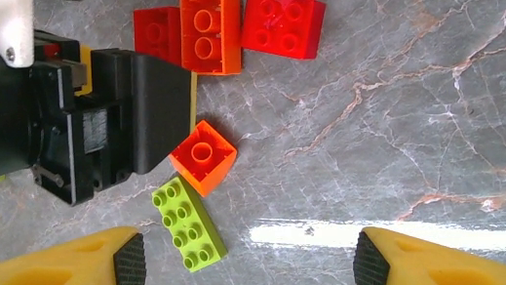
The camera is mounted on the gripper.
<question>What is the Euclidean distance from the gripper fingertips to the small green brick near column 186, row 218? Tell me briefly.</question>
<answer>Approximately 18.0 cm.</answer>
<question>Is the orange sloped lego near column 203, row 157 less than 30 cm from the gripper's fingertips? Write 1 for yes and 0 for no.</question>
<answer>1</answer>
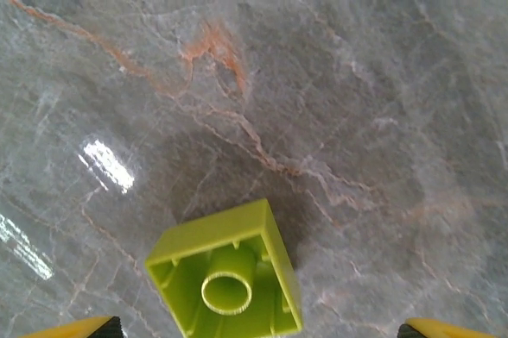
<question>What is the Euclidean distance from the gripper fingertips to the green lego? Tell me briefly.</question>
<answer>Approximately 2.3 cm.</answer>
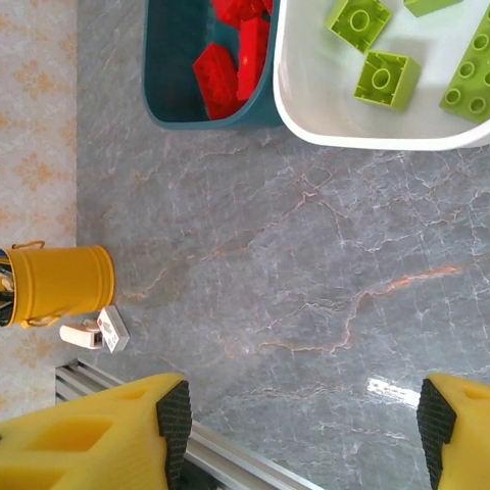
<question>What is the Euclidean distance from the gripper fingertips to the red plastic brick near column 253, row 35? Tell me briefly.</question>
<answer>Approximately 30.0 cm.</answer>
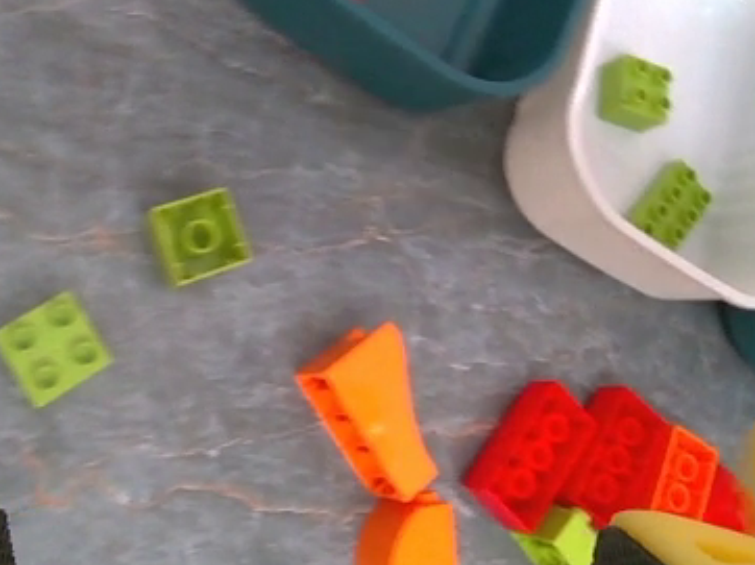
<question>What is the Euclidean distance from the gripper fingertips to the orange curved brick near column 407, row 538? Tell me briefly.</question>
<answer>Approximately 25.3 cm.</answer>
